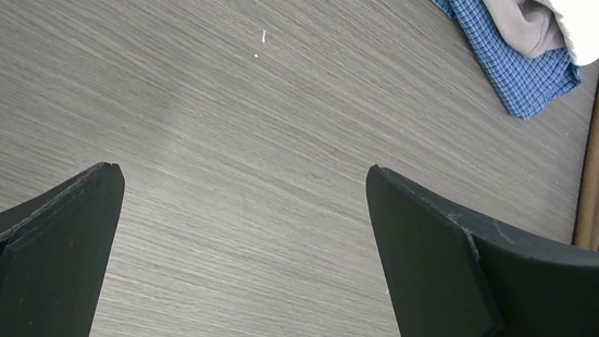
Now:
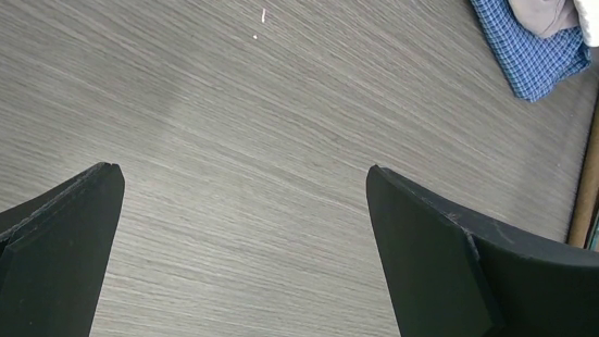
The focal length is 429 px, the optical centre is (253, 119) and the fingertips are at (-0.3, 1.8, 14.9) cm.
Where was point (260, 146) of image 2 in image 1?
[261, 157]
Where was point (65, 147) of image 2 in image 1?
[81, 154]
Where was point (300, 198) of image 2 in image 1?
[300, 208]
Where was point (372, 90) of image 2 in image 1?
[367, 106]
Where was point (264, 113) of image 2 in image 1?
[265, 126]
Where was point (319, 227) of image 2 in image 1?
[319, 237]
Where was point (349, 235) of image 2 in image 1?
[349, 246]
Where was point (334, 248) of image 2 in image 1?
[334, 258]
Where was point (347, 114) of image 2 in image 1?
[344, 129]
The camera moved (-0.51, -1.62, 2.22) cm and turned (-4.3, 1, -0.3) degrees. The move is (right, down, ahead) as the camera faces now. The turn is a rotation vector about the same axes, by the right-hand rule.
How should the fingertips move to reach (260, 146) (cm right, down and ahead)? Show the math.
Same point in image 1: (261, 157)
Lens distortion: small
With the camera's turn undone = (261, 157) rotated by (4.3, -1, 0.3) degrees = (253, 125)
Disparity in y = 125 - 146 = -21 px
Pixels from centre = 125 - 119 = 6 px
Depth = (focal length * move down - pixels from centre * move ahead) / disparity = (429 * (-1.62) - 6 * 2.22) / (-21) = (-694.98 - 13.32) / (-21) = -708.3 / (-21) = 33.7 cm
Right of the camera = (x - centre x) * depth / focal length = (260 - 253) * 33.7 / 429 = 0.5 cm
Down from the camera = (y - centre y) * depth / focal length = (146 - 119) * 33.7 / 429 = 2.1 cm
From the fingertips = (right, down, depth) - fingertips = (0.5, 2.1, 33.7) - (-0.3, 1.8, 14.9) = (0.8, 0.3, 18.8) cm
If I closed now, would that point be between the fingertips? no
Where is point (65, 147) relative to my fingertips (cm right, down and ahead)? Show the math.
Same point in image 1: (81, 154)
Lens distortion: small
With the camera's turn undone = (81, 154) rotated by (4.3, -1, 0.3) degrees = (73, 121)
Disparity in y = 121 - 147 = -26 px
Pixels from centre = 121 - 119 = 2 px
Depth = (focal length * move down - pixels from centre * move ahead) / disparity = (429 * (-1.62) - 2 * 2.22) / (-26) = (-694.98 - 4.44) / (-26) = -699.42 / (-26) = 26.9 cm
Right of the camera = (x - centre x) * depth / focal length = (65 - 253) * 26.9 / 429 = -11.8 cm
Down from the camera = (y - centre y) * depth / focal length = (147 - 119) * 26.9 / 429 = 1.8 cm
From the fingertips = (right, down, depth) - fingertips = (-11.8, 1.8, 26.9) - (-0.3, 1.8, 14.9) = (-11.5, 0.0, 12.0) cm
If I closed now, would that point be between the fingertips? no
